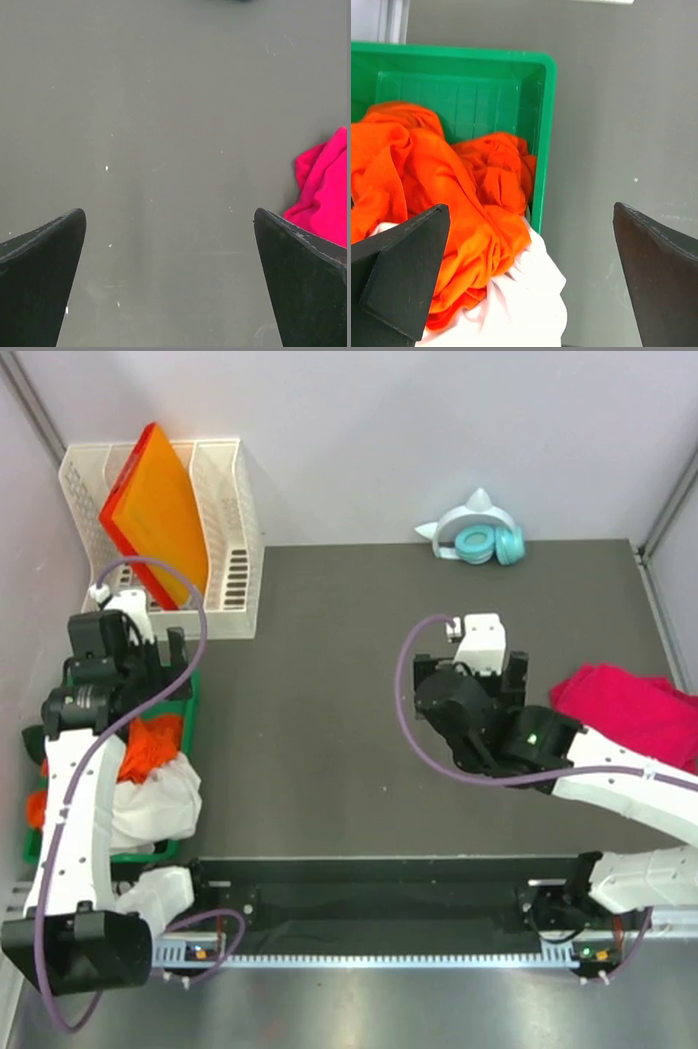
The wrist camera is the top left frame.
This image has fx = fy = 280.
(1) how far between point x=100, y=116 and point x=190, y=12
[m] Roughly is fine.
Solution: Around 0.26 m
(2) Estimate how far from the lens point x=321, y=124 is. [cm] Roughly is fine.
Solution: Around 45 cm
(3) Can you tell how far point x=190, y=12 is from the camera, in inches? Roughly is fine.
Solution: Around 20 in
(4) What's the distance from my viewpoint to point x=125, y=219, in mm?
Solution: Around 380 mm
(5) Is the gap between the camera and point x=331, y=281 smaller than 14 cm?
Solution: Yes
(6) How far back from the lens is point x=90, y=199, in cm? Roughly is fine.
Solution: Around 38 cm
